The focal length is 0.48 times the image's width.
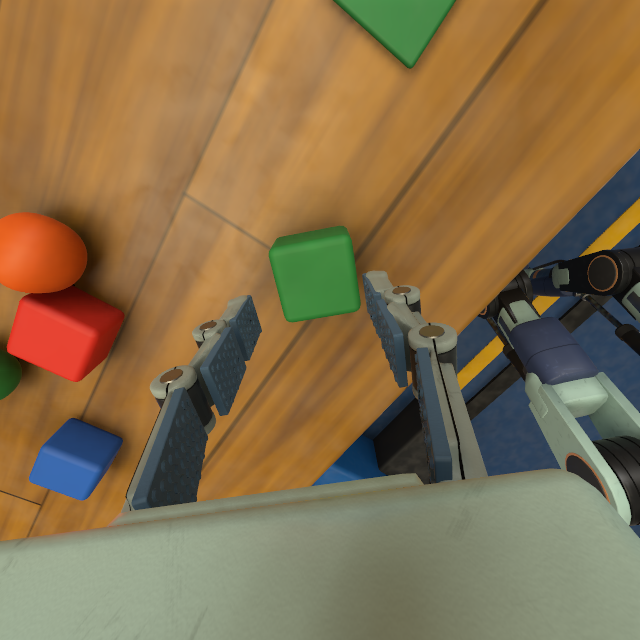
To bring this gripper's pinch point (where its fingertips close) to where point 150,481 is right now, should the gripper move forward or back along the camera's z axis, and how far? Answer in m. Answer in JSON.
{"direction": "back", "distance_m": 0.094}

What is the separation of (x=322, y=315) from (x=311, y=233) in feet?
0.206

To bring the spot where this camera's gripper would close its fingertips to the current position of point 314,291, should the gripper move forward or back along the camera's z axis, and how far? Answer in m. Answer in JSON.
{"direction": "forward", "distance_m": 0.064}

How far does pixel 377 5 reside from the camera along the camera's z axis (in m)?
0.196

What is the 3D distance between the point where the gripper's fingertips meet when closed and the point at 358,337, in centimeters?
14.0

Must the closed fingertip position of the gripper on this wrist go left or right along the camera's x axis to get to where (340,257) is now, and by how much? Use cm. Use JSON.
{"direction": "right", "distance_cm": 2.0}

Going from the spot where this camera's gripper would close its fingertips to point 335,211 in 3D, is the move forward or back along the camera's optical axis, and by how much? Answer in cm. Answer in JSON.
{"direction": "forward", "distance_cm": 8.3}

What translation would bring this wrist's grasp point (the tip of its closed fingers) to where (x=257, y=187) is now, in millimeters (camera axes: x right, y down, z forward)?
(-42, -100, 75)

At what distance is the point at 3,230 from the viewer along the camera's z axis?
0.213 metres

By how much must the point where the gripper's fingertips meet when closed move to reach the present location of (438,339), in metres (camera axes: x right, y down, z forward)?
(0.044, 0.007, -0.066)

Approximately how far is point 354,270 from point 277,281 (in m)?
0.056

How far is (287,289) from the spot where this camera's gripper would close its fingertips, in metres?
0.069

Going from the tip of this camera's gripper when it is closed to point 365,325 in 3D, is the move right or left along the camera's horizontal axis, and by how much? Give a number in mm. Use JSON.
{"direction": "right", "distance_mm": 48}

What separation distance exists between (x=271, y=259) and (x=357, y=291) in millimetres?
66

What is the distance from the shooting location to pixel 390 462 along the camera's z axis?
1336 millimetres

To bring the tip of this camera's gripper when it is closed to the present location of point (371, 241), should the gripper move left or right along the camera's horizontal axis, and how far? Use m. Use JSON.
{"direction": "right", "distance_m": 0.048}

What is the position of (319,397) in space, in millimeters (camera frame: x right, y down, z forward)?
(-1, 80, 333)

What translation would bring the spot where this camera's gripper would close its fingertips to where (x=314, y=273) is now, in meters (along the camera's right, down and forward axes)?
(0.002, -0.032, 0.058)

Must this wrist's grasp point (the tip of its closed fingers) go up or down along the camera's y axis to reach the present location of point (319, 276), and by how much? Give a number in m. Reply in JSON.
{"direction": "up", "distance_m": 0.030}

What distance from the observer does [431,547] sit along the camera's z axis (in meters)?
0.036
